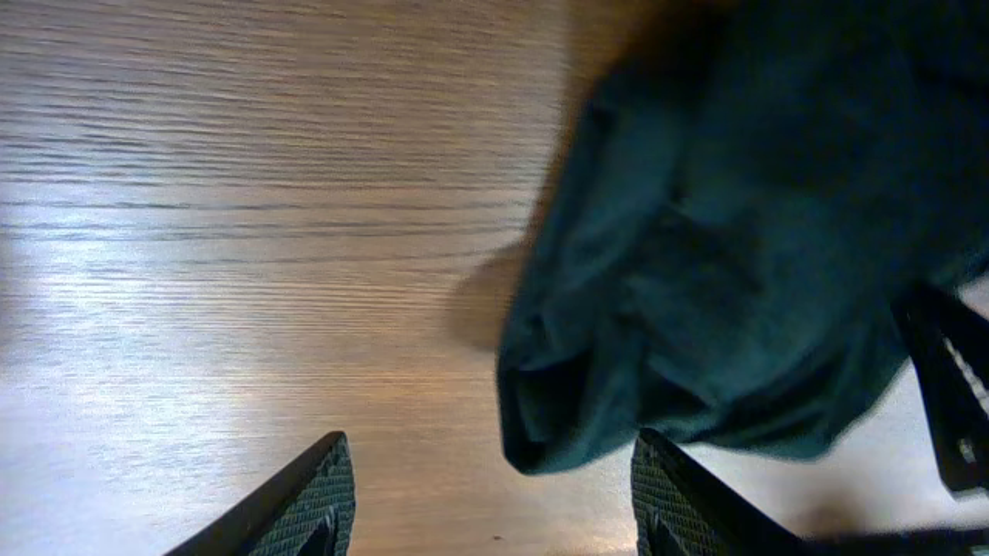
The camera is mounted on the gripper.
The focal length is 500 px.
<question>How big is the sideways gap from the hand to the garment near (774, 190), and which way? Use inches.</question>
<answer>right: 3.6</answer>
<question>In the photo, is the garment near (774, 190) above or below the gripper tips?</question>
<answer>above</answer>
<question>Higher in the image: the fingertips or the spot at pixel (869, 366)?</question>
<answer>the spot at pixel (869, 366)</answer>
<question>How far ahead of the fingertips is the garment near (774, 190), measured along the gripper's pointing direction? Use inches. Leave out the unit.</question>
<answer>3.4</answer>
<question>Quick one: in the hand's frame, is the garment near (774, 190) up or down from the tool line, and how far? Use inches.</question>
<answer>up: 1.1</answer>
